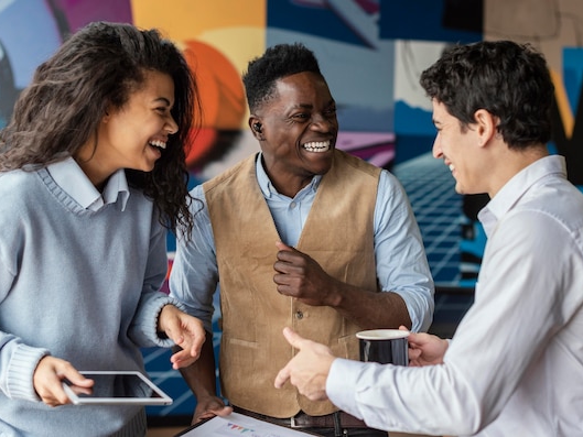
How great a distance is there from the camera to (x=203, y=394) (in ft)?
6.83

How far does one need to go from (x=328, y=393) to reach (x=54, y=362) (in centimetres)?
51

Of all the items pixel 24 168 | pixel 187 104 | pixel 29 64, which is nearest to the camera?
pixel 24 168

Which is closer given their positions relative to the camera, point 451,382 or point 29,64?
point 451,382

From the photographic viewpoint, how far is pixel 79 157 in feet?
5.72

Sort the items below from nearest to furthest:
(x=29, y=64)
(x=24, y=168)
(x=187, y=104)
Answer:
(x=24, y=168) < (x=187, y=104) < (x=29, y=64)

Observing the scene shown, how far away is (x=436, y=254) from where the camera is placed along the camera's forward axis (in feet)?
16.0

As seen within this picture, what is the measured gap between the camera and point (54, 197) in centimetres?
165

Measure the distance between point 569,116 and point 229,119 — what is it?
6.93ft

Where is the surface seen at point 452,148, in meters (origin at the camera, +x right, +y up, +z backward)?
(0.33, 0.14, -1.60)

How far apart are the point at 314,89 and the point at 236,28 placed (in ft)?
8.27

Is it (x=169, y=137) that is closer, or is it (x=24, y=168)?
(x=24, y=168)

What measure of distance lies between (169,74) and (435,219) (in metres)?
3.31

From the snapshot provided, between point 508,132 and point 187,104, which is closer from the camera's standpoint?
point 508,132

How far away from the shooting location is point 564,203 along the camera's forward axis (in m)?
1.38

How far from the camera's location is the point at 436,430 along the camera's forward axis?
135 cm

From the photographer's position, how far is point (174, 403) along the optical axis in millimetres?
4616

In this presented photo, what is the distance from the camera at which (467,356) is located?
131 cm

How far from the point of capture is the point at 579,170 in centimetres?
493

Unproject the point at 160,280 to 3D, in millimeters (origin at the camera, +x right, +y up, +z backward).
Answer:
(-324, -152, -1947)

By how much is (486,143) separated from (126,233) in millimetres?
809

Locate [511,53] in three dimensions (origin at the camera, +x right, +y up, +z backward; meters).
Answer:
(0.43, 0.32, -1.55)

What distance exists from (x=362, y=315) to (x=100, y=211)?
2.38 feet
